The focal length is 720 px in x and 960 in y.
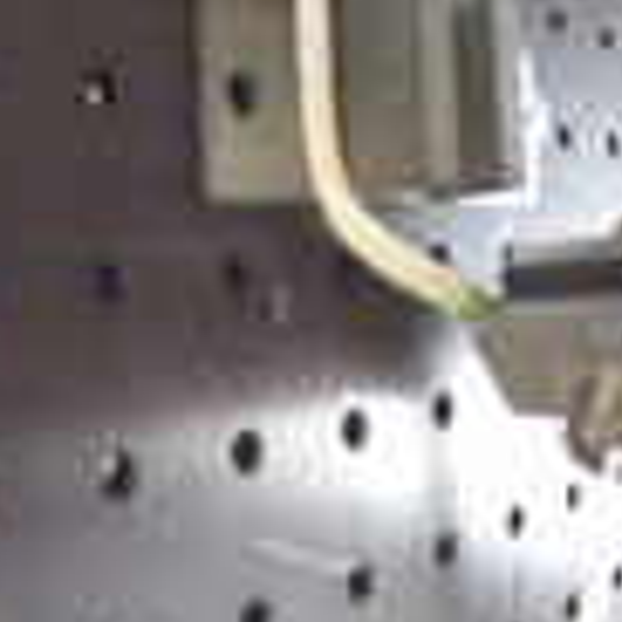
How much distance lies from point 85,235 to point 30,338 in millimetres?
15

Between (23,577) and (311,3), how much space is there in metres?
0.09

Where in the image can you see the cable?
(331, 126)

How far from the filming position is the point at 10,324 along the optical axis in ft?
0.35

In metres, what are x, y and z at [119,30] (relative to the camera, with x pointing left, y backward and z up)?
(0.033, -0.116, 0.036)

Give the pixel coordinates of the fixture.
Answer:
[372,71]

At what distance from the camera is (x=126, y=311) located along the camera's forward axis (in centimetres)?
11.8

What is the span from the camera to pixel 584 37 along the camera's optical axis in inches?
7.32

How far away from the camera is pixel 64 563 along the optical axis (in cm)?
11.2

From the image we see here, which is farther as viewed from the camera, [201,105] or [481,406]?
[481,406]

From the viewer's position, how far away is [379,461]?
0.15m

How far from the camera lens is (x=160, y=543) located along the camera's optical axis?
122 millimetres

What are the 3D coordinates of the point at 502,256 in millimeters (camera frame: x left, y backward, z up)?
(-46, -170, 10)

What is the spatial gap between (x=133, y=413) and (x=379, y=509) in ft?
0.18

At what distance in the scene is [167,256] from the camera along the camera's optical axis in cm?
12.2

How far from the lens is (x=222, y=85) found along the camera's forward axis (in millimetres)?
123

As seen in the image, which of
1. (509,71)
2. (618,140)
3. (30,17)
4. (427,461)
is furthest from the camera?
(618,140)

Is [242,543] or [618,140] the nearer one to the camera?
[242,543]

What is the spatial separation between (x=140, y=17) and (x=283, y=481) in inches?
2.72
